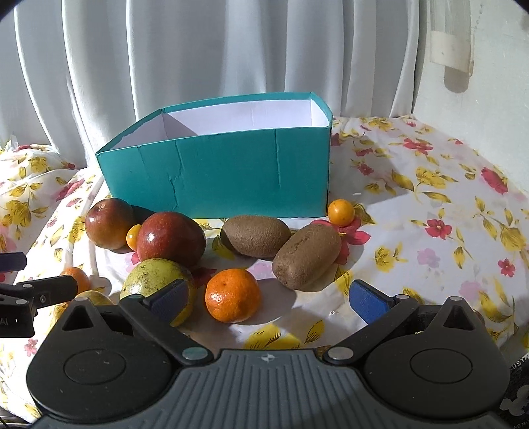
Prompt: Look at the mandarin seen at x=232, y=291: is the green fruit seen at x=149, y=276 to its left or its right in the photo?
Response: Left.

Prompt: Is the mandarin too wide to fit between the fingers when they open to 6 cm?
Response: No.

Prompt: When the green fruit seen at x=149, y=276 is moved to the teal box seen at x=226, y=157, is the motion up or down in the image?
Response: Up.

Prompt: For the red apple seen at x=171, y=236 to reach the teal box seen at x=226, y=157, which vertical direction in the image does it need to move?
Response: Up.

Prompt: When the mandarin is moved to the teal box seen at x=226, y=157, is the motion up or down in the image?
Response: Up.

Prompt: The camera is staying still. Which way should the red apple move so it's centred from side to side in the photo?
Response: Right.

